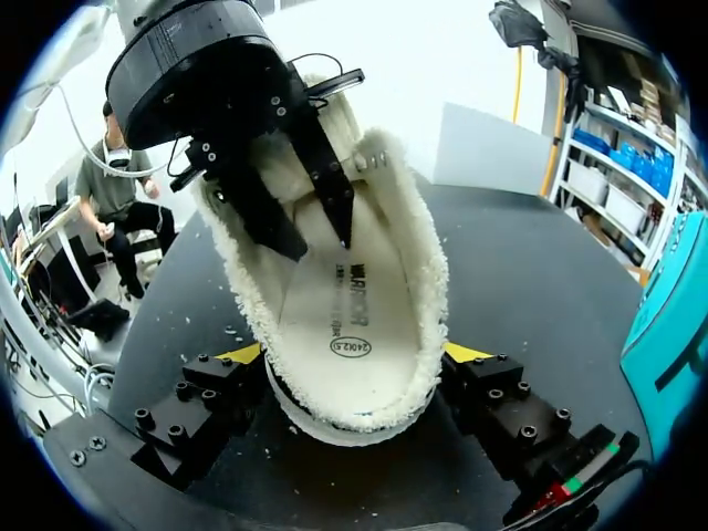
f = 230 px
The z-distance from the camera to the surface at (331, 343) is 0.10 m.
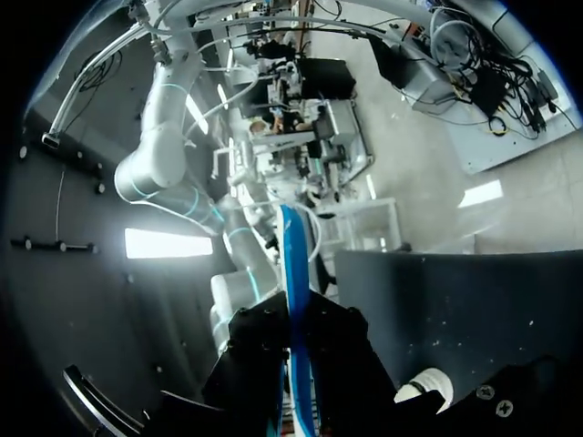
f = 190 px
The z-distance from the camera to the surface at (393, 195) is 1.39 m.
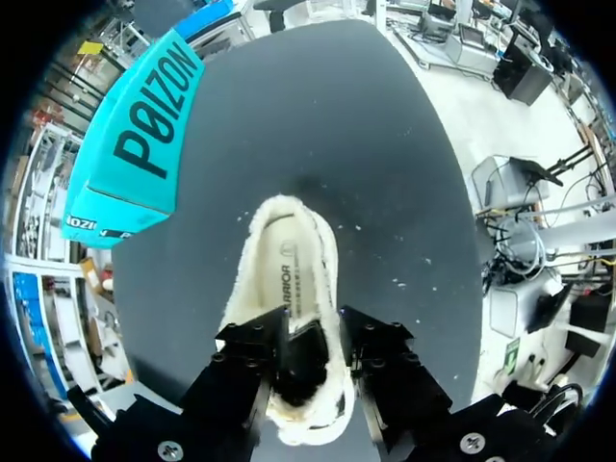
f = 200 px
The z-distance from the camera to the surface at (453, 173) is 0.19 m.
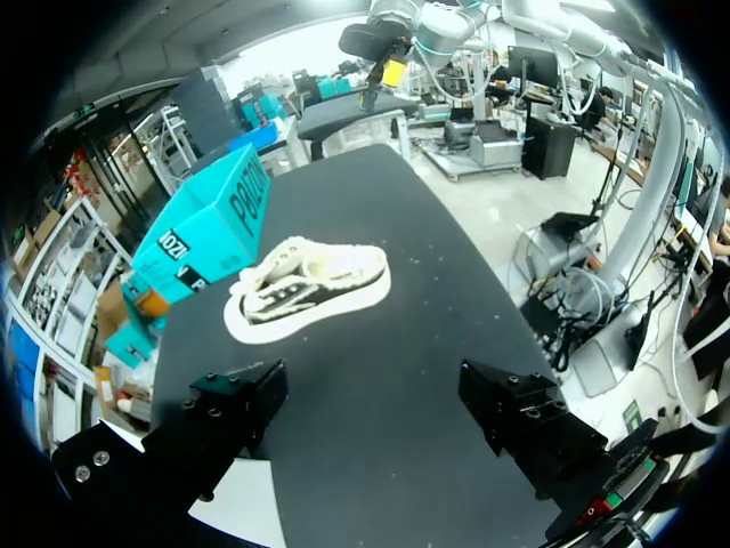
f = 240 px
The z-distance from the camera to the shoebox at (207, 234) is 0.36 m.
